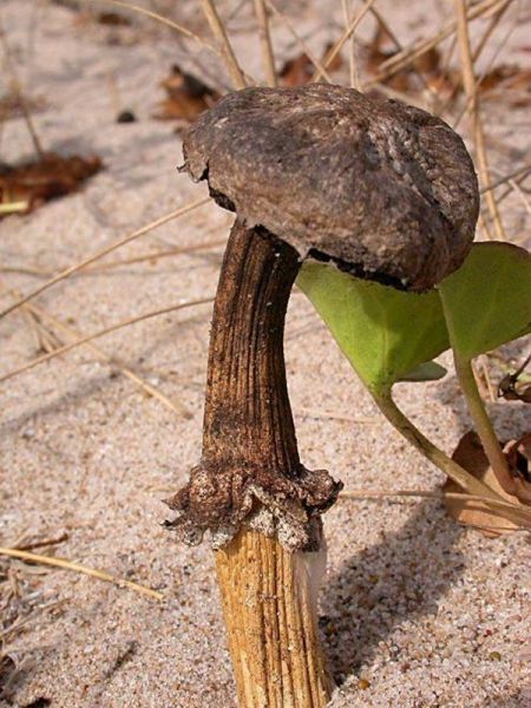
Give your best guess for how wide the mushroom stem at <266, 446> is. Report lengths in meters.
0.014 m.
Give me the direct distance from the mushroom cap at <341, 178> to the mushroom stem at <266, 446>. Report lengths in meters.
0.043 m.
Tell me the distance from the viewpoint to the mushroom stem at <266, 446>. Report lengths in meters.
0.209 m.
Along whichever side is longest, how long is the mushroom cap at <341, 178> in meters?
0.038 m.
